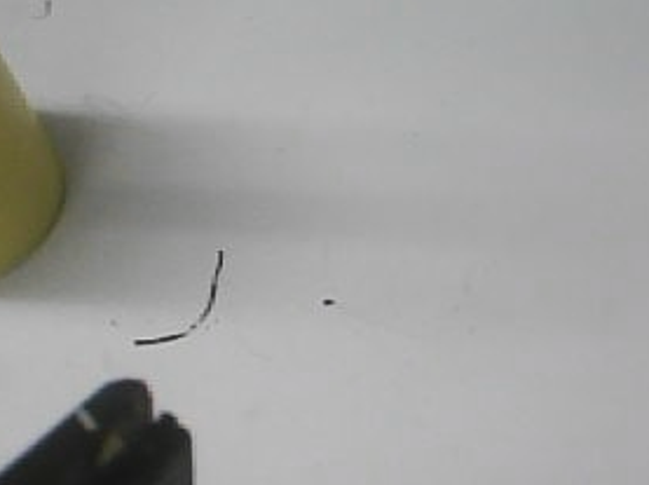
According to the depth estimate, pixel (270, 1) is 40.1 centimetres from the camera.
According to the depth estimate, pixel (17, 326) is 35.9 centimetres from the camera.
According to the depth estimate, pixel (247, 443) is 34.0 centimetres from the camera.
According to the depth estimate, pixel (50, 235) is 37.0 centimetres from the camera.
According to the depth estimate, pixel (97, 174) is 37.8 centimetres from the camera.
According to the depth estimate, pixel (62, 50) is 39.7 centimetres from the camera.
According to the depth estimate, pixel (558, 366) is 34.3 centimetres from the camera.
